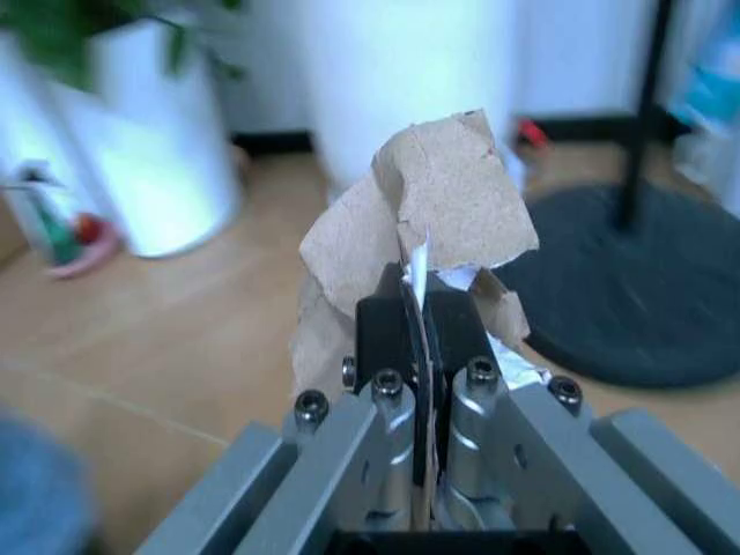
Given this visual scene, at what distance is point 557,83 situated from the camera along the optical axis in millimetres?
944

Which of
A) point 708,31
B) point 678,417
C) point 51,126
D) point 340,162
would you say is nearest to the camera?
point 678,417

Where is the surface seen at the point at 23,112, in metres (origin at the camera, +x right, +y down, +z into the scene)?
(-0.964, -0.348, 1.037)

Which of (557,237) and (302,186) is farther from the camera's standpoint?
(302,186)

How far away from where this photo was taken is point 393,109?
561 millimetres

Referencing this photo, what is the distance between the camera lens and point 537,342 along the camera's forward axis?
572mm

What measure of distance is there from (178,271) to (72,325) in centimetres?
26.1

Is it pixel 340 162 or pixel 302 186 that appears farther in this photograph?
pixel 302 186

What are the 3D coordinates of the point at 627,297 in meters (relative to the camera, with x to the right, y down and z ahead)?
(0.395, 0.022, 0.563)

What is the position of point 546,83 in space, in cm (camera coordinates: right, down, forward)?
(45.9, -37.5, 95.3)

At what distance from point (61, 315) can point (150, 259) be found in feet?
0.752

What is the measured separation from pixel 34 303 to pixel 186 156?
1.758 ft

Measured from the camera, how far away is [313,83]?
2.093 ft

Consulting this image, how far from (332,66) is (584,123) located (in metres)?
0.717

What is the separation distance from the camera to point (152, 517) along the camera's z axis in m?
0.540

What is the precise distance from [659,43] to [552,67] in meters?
0.484

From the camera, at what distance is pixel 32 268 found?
3.789 feet

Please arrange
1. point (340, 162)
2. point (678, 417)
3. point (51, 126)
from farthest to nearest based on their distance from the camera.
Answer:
point (51, 126), point (340, 162), point (678, 417)

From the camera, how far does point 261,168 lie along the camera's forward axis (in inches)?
51.12

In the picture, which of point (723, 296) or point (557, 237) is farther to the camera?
point (557, 237)

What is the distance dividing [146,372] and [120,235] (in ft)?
1.842

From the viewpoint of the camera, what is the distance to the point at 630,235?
24.61 inches

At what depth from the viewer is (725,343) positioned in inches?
19.30
